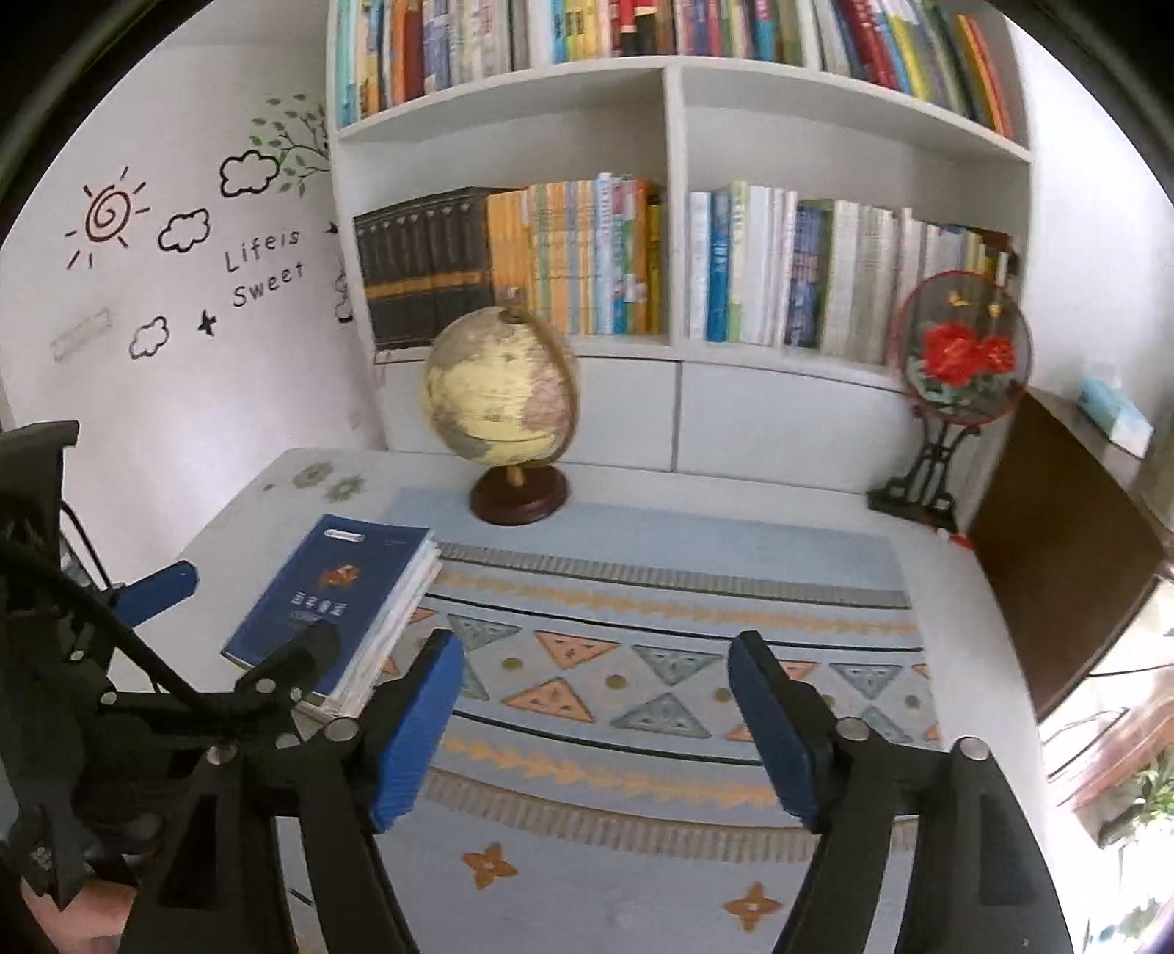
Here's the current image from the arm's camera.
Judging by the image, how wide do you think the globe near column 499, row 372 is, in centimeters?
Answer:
16.7 cm.
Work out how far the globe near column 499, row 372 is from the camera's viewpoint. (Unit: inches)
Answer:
17.0 in.
